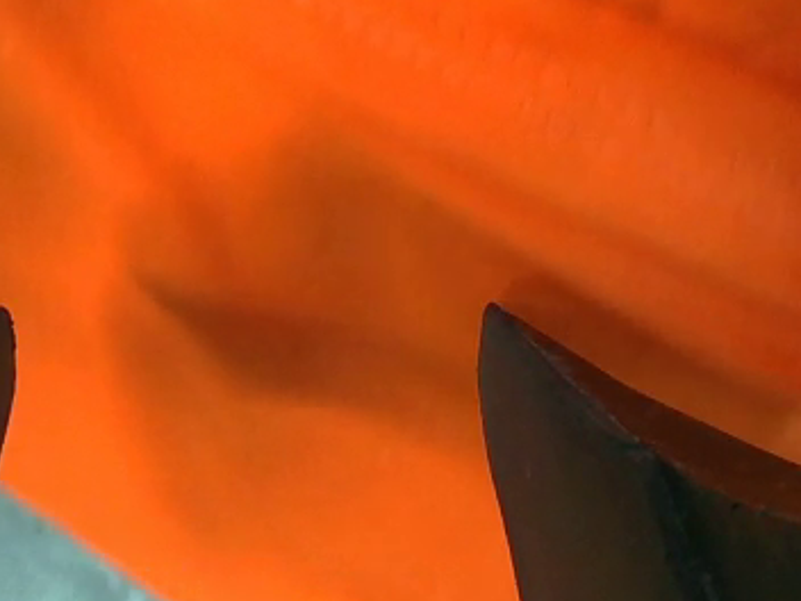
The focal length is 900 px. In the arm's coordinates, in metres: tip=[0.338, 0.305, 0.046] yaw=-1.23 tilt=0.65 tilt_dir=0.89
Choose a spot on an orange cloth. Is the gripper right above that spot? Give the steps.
Orange cloth: pixel (246, 30)
Where the gripper would land: (275, 297)
Gap right in the picture ~ -0.002 m
Gap up in the picture ~ 0.048 m
Picture right, in the arm's axes = (cos(yaw), sin(yaw)) = (cos(-1.23), sin(-1.23)) = (0.334, -0.942)
Picture up, in the arm's axes = (-sin(yaw), cos(yaw)) = (0.942, 0.334)
Move = gap right * picture right + gap up * picture up = -0.002 * (0.334, -0.942) + 0.048 * (0.942, 0.334) = (0.045, 0.018) m
Goal = tip + move = (0.338, 0.305) + (0.045, 0.018) = (0.383, 0.323) m
Length of the move = sqrt(0.045**2 + 0.018**2) = 0.048 m
Lined up (within 0.02 m)? 0.048 >= 0.02, so no
